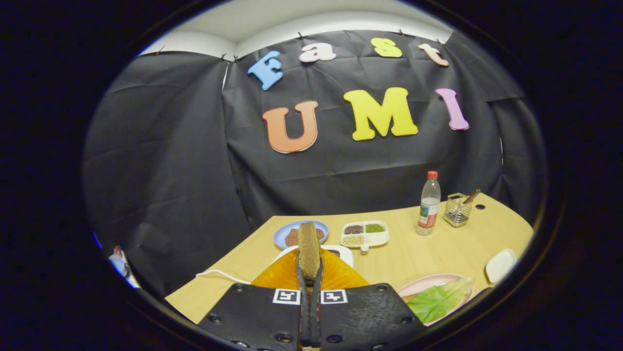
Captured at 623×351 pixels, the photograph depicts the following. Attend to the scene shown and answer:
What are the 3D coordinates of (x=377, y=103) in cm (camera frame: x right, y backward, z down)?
(32.7, -70.1, -45.2)

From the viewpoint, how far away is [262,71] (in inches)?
29.95

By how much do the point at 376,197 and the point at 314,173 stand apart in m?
0.358

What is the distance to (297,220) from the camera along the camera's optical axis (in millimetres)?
701

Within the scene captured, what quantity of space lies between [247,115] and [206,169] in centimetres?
42.6

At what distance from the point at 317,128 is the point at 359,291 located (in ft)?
2.660

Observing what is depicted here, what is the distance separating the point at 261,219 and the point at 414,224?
82.1 centimetres

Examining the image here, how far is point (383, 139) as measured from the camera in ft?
2.397

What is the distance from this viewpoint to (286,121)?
31.70 inches

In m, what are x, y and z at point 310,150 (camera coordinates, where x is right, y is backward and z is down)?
(-0.027, -0.802, -0.162)

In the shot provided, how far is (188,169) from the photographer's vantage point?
0.576 m

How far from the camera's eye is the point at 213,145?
0.719 metres

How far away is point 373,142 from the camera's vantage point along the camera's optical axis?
0.745 m

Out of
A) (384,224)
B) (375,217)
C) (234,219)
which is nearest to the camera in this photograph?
(384,224)

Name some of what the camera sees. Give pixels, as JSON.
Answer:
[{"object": "smooth pink tray", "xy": [423, 283]}]

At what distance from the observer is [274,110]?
2.628ft

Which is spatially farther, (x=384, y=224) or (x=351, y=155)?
(x=351, y=155)

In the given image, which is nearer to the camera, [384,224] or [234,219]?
[384,224]
